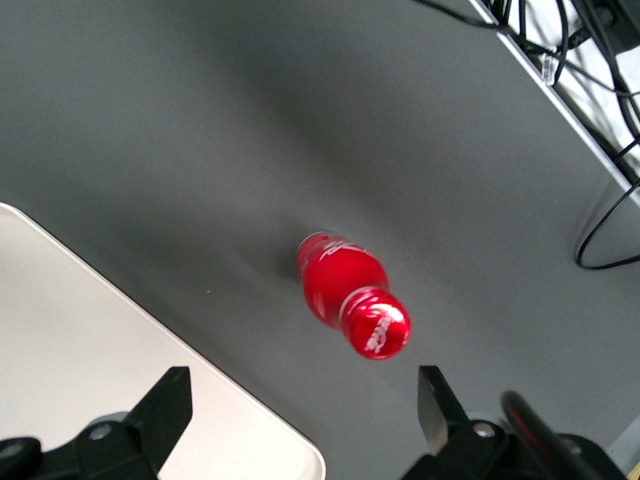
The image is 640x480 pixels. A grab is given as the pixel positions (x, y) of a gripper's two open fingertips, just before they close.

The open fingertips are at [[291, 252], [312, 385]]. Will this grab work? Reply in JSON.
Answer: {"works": false, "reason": "misses"}

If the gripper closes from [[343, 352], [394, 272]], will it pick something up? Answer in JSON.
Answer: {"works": true}

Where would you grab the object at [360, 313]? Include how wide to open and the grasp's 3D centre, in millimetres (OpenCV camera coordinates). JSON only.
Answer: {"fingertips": [[322, 345], [400, 273]], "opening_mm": 51, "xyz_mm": [18, 33, 185]}

